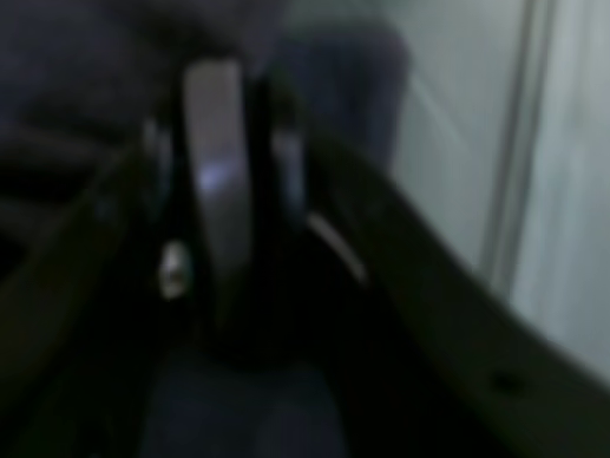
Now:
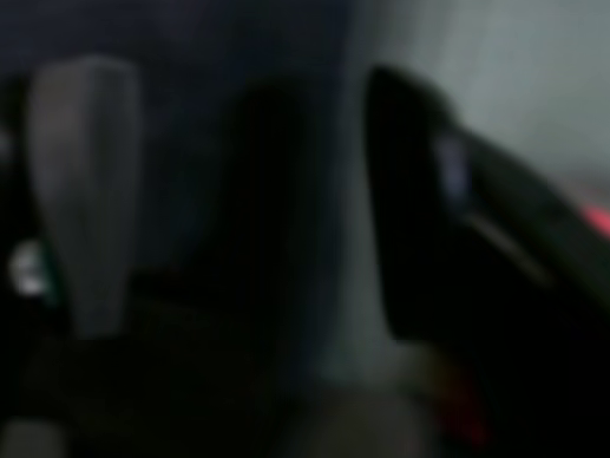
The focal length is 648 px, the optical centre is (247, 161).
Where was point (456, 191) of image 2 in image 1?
on the gripper
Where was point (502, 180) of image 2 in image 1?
on the gripper
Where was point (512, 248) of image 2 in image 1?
on the gripper
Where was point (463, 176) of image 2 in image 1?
on the gripper
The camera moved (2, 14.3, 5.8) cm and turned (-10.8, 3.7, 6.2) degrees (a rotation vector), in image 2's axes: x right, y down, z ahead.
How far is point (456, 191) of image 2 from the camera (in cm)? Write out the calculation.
Match in image 1: it moves with the camera, so can't triangulate
Depth by eye ≈ 8.1 cm
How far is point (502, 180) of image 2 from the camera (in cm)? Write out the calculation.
Match in image 1: it moves with the camera, so can't triangulate
Depth by eye ≈ 7.9 cm
